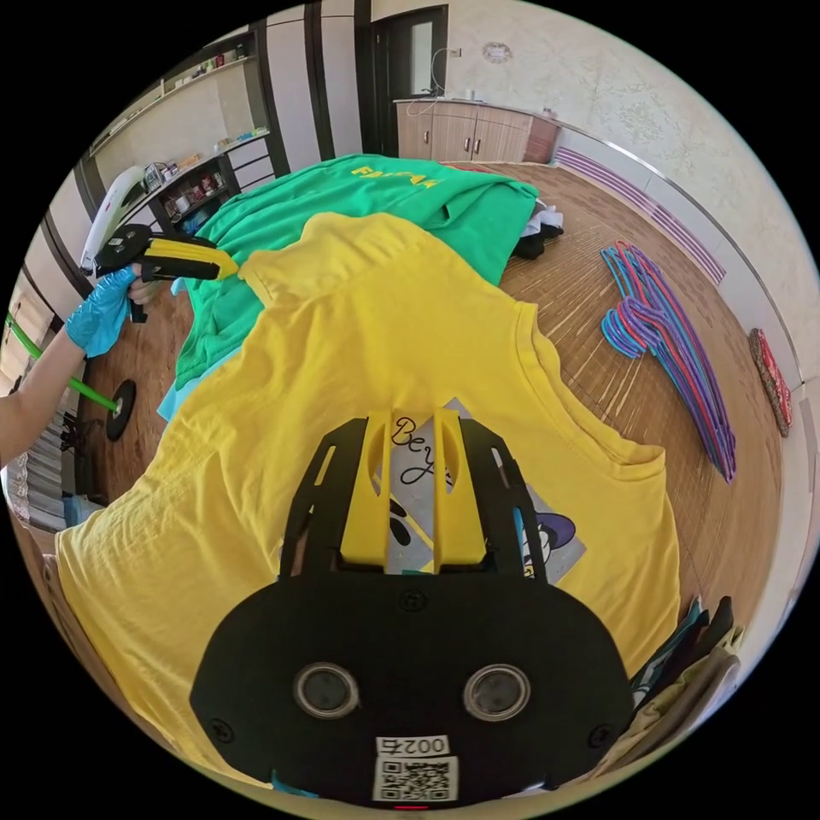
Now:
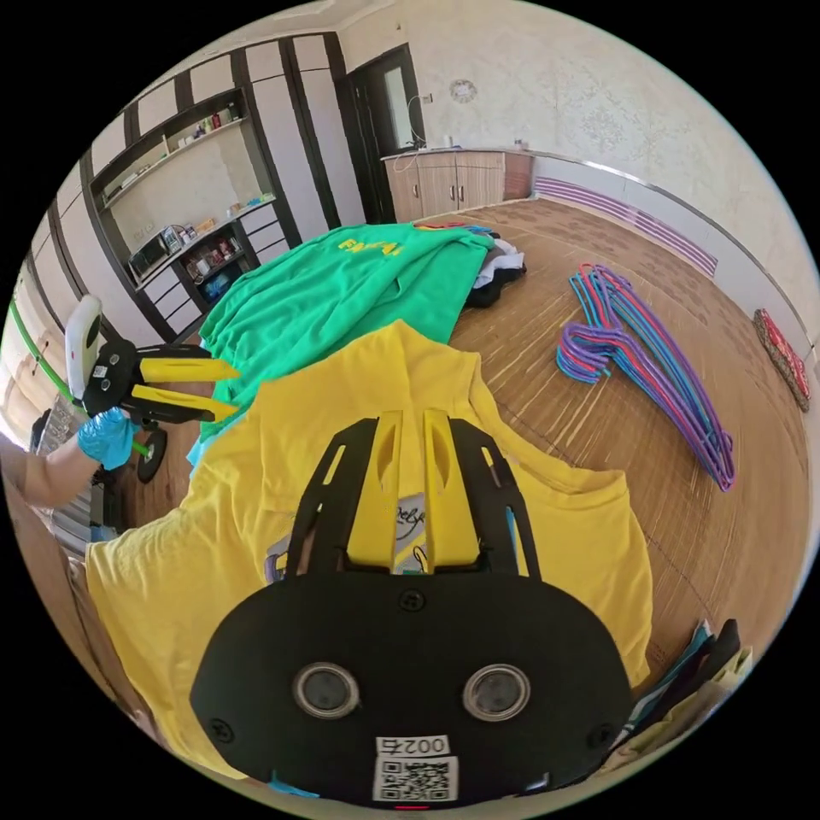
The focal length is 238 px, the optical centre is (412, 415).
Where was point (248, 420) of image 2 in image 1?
[244, 356]
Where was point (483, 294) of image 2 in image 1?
[529, 245]
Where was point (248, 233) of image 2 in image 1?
[235, 168]
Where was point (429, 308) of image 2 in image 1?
[479, 245]
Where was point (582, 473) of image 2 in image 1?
[629, 445]
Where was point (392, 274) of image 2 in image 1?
[441, 200]
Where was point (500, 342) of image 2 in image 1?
[548, 297]
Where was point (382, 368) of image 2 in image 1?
[432, 301]
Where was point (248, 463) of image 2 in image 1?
[245, 416]
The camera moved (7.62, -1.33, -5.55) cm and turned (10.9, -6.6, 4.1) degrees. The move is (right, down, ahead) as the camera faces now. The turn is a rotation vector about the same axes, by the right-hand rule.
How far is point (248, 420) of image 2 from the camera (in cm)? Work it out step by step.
Match in image 1: (244, 356)
Lens distortion: too large to triangulate
Depth ≈ 25.1 cm
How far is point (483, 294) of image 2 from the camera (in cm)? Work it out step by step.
Match in image 1: (529, 245)
Lens distortion: too large to triangulate
Depth ≈ 37.0 cm
